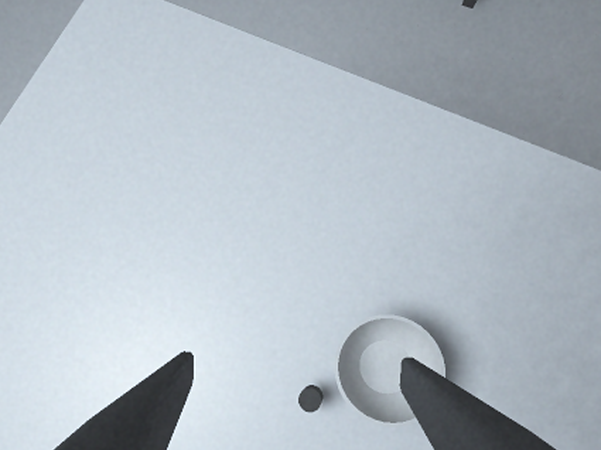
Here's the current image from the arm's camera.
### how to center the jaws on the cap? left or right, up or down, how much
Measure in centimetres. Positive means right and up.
[2.0, -10.0]

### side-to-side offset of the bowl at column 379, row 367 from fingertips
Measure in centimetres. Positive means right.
8.0

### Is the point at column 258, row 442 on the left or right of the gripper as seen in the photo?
left

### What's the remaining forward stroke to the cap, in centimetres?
17.3

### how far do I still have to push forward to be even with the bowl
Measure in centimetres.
19.1

